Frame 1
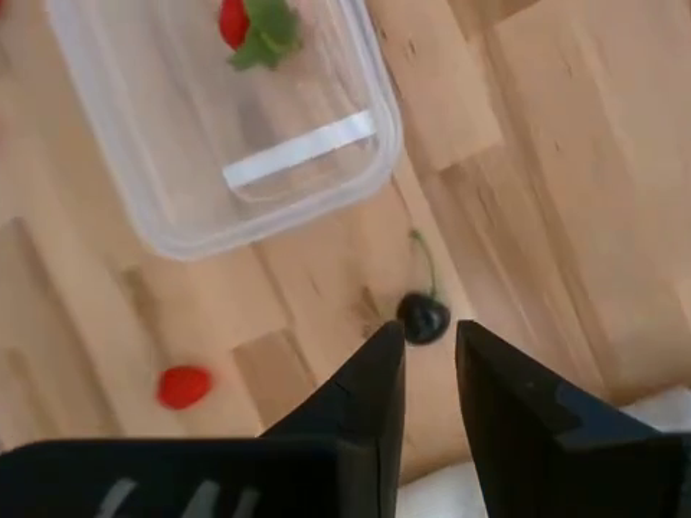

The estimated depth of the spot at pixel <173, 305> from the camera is 27.3 cm.
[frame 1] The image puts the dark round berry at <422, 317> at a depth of 22.2 cm.
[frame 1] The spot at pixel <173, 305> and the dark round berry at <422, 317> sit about 14.2 cm from each other.
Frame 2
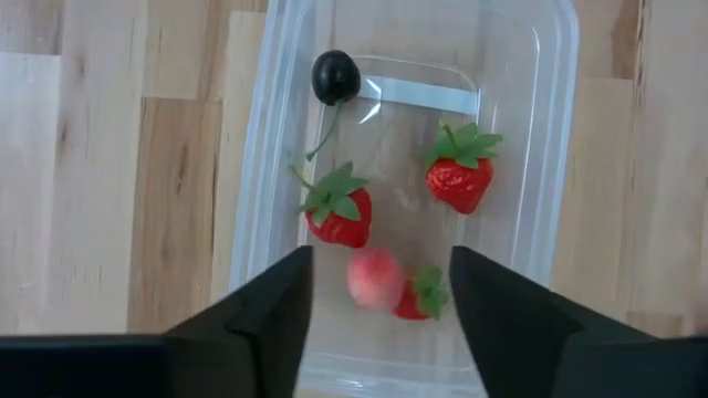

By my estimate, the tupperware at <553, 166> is 14.2 cm from the camera.
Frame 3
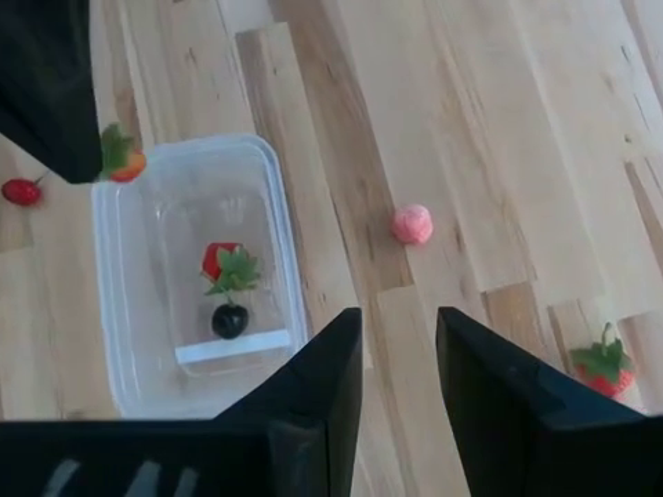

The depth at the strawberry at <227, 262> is 30.6 cm.
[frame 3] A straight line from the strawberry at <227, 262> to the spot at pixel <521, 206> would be 21.8 cm long.
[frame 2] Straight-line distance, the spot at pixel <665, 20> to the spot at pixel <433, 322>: 20.8 cm.
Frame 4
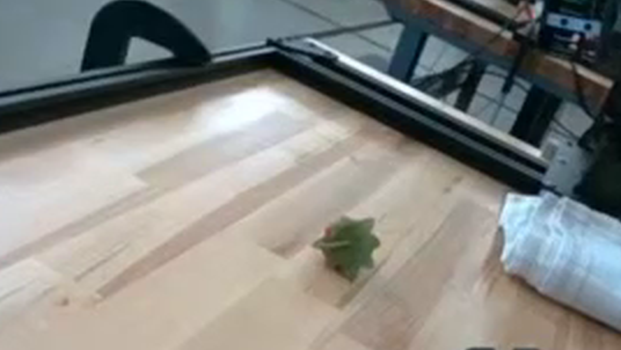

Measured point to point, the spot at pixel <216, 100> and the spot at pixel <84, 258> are 28.8 cm apart.
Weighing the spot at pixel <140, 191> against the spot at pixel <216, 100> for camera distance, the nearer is the spot at pixel <140, 191>.
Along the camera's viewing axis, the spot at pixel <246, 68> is 76.4 cm out.
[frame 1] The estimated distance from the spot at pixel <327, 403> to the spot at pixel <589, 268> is 18.3 cm.
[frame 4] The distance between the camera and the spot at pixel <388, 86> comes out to 84.1 cm.
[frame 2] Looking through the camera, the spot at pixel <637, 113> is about 19.5 cm away.
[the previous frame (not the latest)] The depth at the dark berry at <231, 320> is 31.4 cm.
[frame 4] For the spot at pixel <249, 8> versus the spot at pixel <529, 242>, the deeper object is the spot at pixel <249, 8>.
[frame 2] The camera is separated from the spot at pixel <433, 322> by 19.2 cm.
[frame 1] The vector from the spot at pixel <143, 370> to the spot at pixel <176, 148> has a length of 13.0 cm.
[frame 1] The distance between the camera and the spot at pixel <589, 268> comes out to 20.8 cm.
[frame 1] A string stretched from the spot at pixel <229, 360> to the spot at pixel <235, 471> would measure 24.1 cm.
